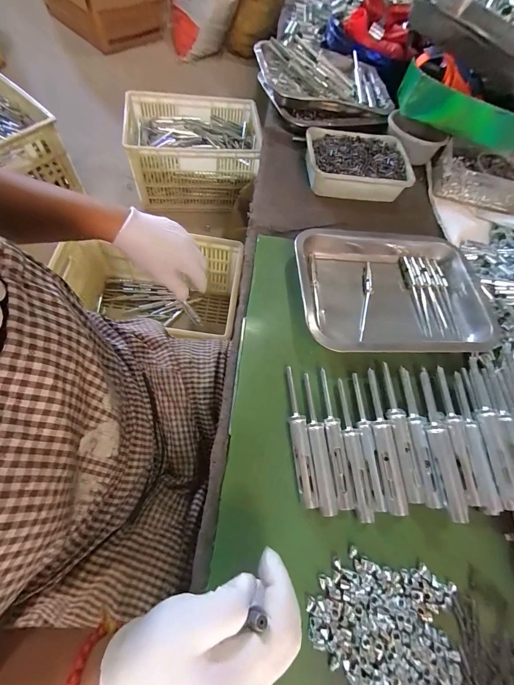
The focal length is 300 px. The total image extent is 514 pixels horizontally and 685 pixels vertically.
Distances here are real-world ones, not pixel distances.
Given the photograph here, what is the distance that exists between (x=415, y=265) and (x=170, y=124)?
109.0 cm

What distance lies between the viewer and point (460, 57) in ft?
1.61

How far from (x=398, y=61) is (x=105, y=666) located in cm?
98.7

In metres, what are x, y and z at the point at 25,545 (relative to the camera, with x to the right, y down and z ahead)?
(-0.146, 0.128, 0.187)

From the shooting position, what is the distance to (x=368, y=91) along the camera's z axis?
24.01 inches

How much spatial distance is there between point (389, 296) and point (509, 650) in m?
0.38

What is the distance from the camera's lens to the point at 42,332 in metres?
0.21

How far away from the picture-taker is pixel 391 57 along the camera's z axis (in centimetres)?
62.9

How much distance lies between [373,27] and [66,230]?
0.77 m

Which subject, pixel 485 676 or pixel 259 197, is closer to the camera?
pixel 485 676

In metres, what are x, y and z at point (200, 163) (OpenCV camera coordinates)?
(-0.192, -0.610, 1.010)

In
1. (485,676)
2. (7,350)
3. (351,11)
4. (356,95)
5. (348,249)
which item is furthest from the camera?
(351,11)

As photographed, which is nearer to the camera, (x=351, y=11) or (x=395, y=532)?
(x=395, y=532)

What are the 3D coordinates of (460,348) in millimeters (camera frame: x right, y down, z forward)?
(250, 7, 364)

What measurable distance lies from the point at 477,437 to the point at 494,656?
188mm

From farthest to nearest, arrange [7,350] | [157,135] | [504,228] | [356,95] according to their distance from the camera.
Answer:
[157,135] > [356,95] > [504,228] > [7,350]

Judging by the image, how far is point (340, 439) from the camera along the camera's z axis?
1.051 feet

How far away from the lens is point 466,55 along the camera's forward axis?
48.5cm

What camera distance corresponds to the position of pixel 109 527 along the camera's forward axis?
35.9cm

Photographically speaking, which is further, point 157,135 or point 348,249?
point 157,135

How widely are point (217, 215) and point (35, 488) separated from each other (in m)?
1.14

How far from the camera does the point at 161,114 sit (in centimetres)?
107.9

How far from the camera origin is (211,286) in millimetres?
1023
